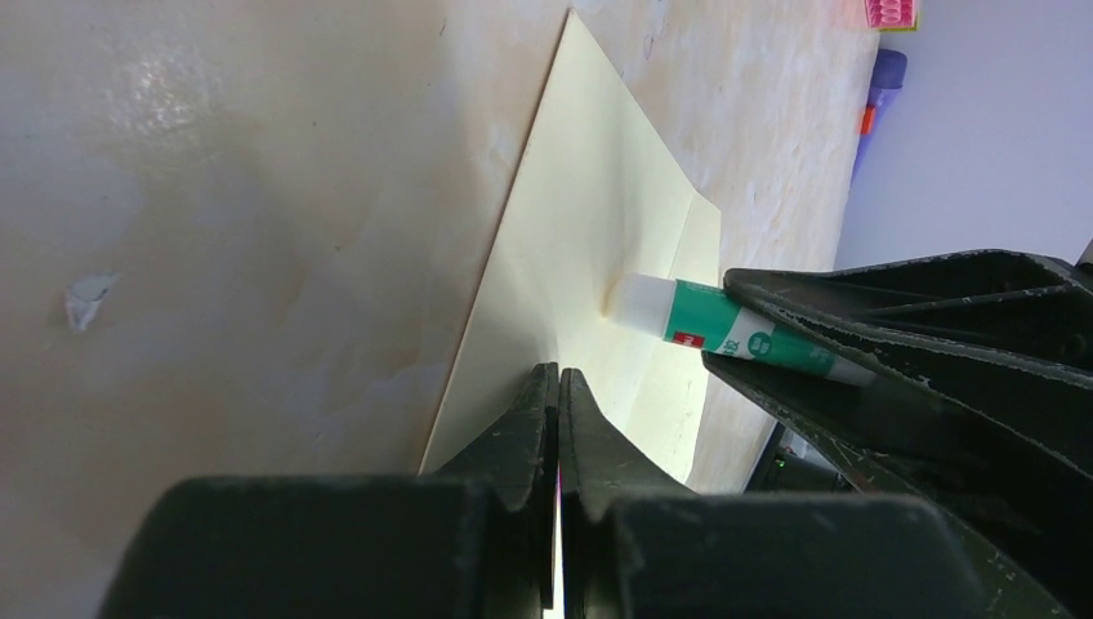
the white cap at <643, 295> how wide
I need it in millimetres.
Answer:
~20 millimetres
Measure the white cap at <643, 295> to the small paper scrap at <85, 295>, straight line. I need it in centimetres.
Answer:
~13.0 centimetres
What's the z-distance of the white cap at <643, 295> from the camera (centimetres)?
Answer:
~16.5 centimetres
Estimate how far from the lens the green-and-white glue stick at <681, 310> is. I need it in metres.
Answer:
~0.161 metres
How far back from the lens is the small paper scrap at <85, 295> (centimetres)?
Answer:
~6.3 centimetres
